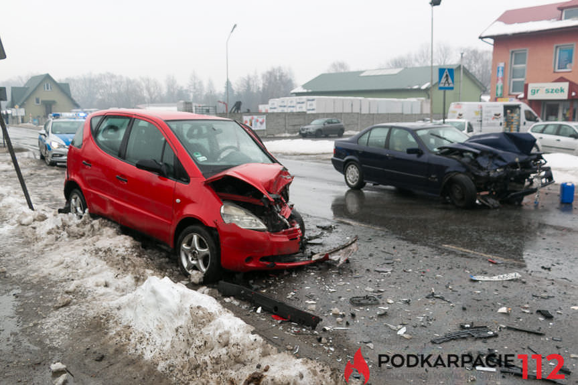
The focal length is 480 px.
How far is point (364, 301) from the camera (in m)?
4.859
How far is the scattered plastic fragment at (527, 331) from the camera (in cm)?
419.9
